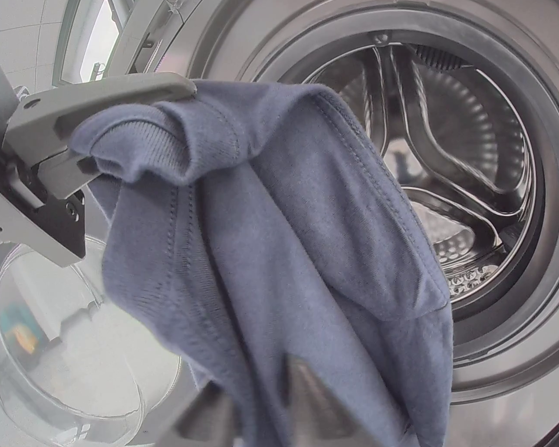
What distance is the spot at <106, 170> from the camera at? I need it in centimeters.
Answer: 6.4 centimetres.
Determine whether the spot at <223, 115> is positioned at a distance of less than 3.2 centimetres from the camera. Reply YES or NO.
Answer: NO.
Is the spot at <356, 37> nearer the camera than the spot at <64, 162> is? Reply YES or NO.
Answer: NO.
